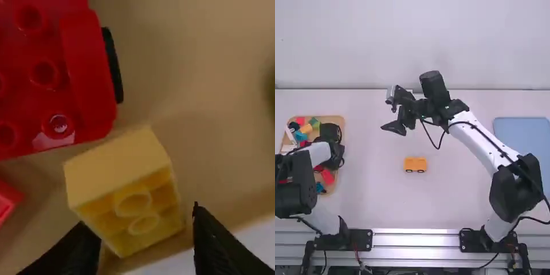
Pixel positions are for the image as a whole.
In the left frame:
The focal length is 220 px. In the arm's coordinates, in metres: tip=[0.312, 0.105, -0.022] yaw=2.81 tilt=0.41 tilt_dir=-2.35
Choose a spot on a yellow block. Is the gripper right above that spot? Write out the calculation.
Yellow block: at (119, 166)
Where the gripper would land: (147, 220)
Offset right in the image ≈ -0.012 m
Offset up in the image ≈ 0.029 m
Image right, in the arm's axes = (cos(yaw), sin(yaw)) = (cos(2.81), sin(2.81)) = (-0.946, 0.326)
Image up, in the arm's axes = (-sin(yaw), cos(yaw)) = (-0.326, -0.946)
Move = offset right × image right + offset up × image up = -0.012 × (-0.946, 0.326) + 0.029 × (-0.326, -0.946) = (0.002, -0.031) m
Target = tip + move = (0.312, 0.105) + (0.002, -0.031) = (0.314, 0.074) m
Distance to move = √(0.002² + (-0.031)²) = 0.031 m
Lined up (within 0.02 m)? 0.031 ≥ 0.02, so no
